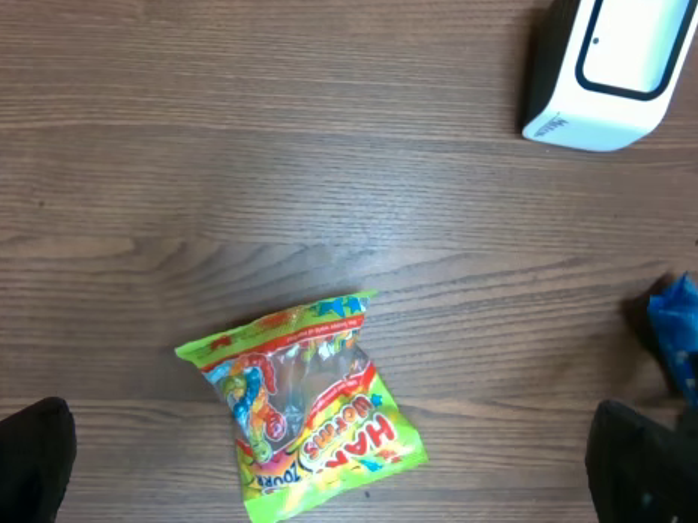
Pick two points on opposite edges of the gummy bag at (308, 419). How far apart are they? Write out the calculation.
Actual size ≈ 14.5 cm
Edges: (272, 314), (334, 494)
Apparent size = √((334 - 272)² + (494 - 314)²) = 190 px
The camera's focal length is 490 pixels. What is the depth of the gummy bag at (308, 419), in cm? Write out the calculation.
Distance = focal length × actual size / apparent size = 490 × 14.5 / 190 = 37.4 cm
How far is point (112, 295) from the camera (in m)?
0.372
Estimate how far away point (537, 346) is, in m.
0.407
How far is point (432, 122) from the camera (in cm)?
40.4
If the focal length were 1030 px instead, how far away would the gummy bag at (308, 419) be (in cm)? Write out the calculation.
Distance = focal length × actual size / apparent size = 1030 × 14.5 / 190 = 78.6 cm
